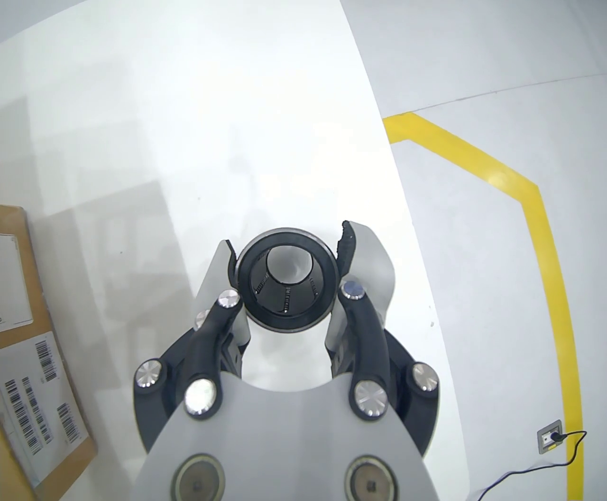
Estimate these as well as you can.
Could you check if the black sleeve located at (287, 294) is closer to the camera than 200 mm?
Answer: yes
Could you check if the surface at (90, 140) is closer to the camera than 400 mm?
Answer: yes
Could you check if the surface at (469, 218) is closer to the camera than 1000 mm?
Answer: yes
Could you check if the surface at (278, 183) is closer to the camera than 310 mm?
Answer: yes
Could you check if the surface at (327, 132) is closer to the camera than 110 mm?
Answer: no
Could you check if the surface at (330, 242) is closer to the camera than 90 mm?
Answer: no
